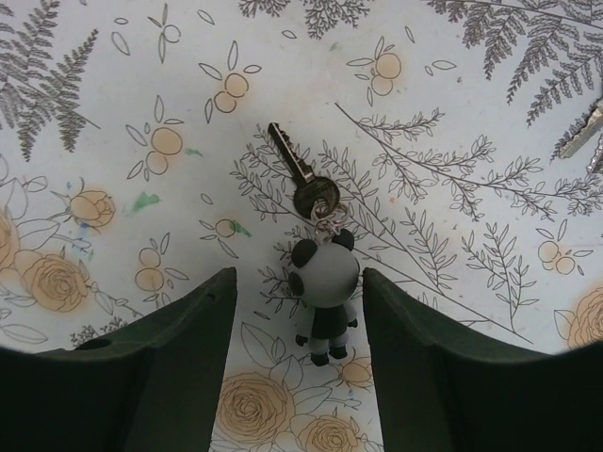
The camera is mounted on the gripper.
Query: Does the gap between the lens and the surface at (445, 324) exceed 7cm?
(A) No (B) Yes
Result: B
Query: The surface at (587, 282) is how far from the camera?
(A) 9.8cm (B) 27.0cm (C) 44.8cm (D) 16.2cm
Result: D
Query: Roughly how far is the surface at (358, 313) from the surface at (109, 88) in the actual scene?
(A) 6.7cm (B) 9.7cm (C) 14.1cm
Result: C
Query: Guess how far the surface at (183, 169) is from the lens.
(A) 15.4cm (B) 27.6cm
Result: A
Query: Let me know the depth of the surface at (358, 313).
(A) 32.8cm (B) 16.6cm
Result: B
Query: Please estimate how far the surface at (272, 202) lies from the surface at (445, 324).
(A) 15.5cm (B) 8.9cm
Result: B
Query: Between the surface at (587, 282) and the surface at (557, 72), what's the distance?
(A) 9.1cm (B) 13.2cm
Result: A
